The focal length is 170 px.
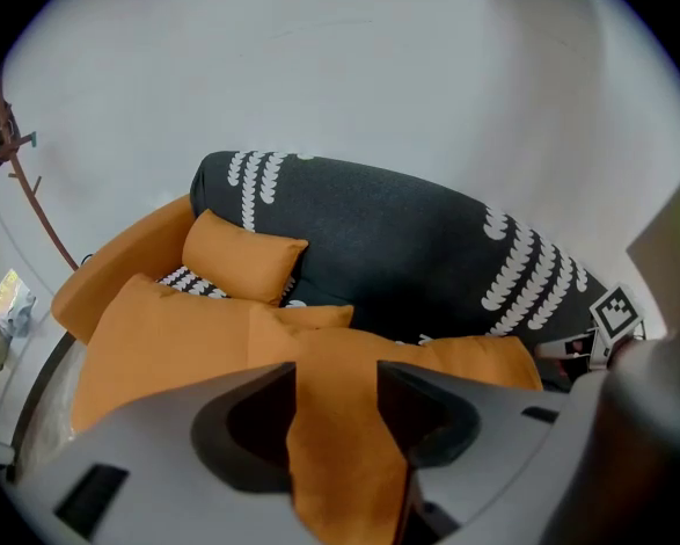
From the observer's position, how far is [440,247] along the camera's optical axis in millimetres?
278

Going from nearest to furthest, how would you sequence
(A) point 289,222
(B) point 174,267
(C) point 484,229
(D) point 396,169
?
1. (C) point 484,229
2. (D) point 396,169
3. (A) point 289,222
4. (B) point 174,267

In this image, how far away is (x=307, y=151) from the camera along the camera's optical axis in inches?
13.22

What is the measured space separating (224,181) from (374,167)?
15.09 inches

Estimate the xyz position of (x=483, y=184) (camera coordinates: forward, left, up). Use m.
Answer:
(0.240, -0.251, 0.156)

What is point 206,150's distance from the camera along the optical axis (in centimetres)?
40.9

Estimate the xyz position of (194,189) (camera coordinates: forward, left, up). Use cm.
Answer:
(41.4, 44.4, 26.0)

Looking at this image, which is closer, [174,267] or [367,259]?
[367,259]

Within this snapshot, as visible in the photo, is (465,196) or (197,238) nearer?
(465,196)

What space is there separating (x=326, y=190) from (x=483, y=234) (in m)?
0.292

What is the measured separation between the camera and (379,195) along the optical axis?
0.292m

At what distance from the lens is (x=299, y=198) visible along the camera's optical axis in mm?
339

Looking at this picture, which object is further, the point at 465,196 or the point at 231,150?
the point at 231,150

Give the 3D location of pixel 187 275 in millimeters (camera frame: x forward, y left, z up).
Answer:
(397, 430, -4)

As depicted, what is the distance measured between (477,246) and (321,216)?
29.0cm

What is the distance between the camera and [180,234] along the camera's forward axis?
0.413 m

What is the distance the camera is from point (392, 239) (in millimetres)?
305

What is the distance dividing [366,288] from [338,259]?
3.38 inches

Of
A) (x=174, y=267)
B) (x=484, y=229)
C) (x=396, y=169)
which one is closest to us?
(x=484, y=229)

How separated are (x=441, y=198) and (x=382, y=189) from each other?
0.103m

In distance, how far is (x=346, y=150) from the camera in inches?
12.03

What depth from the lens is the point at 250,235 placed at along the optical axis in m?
0.364

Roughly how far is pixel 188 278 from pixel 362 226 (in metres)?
0.471
